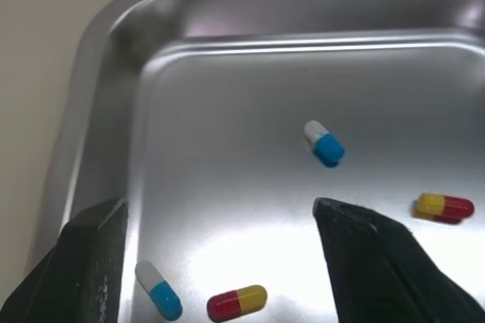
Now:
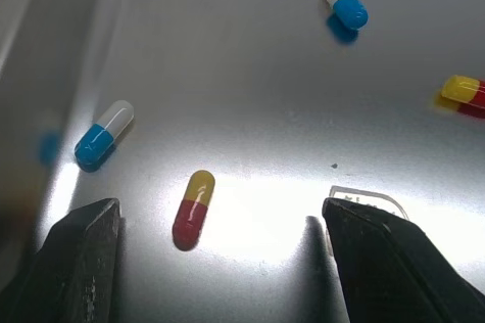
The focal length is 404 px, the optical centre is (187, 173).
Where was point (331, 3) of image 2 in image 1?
[313, 141]
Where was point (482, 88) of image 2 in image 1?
[448, 202]
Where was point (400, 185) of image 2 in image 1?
hidden
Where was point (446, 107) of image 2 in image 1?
[423, 219]
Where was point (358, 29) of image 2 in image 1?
[338, 160]
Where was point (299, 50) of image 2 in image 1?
[293, 185]
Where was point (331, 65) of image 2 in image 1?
[321, 195]
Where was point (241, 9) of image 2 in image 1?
[240, 155]
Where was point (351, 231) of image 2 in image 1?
on the gripper
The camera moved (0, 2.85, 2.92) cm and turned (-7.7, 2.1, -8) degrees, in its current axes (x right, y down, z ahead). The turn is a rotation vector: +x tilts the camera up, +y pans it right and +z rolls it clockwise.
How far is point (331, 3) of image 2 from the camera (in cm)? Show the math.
Same point in image 1: (313, 141)
Lens distortion: small
Without the rotation = (313, 141) rotated by (7.7, -2.1, 8) degrees = (306, 103)
Shift in y = 103 - 3 = 100 px
Pixels from centre = 103 - 173 = -70 px
Depth = (focal length * move down - pixels from centre * move ahead) / shift = (404 * 2.85 - (-70) * 2.92) / 100 = (1151.4 - (-204.4)) / 100 = 1355.8 / 100 = 13.6 cm
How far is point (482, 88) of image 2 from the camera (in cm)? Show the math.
Same point in image 1: (448, 202)
Lens distortion: too large to triangulate
Depth: about 11.7 cm
